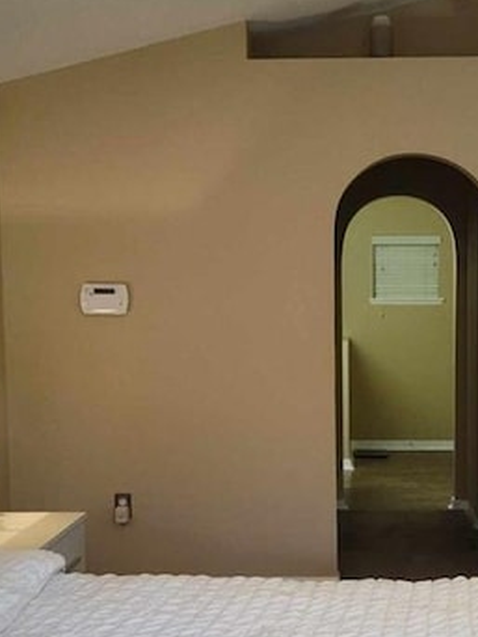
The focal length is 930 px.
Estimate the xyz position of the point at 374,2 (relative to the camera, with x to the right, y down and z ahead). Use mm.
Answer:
(661, -1502, 4565)

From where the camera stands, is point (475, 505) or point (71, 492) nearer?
point (71, 492)

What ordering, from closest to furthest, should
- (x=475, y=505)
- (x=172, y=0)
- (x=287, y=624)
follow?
(x=287, y=624)
(x=172, y=0)
(x=475, y=505)

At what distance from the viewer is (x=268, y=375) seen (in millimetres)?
4394

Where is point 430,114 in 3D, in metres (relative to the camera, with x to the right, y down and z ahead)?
(0.89, -0.94, 4.34)

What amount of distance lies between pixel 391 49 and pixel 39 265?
1999 millimetres

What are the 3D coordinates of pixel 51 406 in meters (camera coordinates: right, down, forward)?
(-0.88, 0.43, 4.52)

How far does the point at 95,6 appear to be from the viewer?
3858 mm

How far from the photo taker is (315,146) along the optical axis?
4378mm

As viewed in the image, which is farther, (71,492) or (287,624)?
(71,492)

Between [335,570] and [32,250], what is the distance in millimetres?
2078

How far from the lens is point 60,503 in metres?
4.52

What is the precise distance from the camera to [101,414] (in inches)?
176

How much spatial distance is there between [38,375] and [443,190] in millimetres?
3101

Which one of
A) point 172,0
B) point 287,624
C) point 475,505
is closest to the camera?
point 287,624

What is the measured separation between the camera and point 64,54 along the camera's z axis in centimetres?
435

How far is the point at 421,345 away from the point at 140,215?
15.9 ft

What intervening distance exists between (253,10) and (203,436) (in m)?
1.95

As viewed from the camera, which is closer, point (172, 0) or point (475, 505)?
point (172, 0)

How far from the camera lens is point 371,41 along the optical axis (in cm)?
464

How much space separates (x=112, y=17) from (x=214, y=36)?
1.91ft

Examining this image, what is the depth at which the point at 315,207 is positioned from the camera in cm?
438

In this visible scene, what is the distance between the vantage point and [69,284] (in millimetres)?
4497
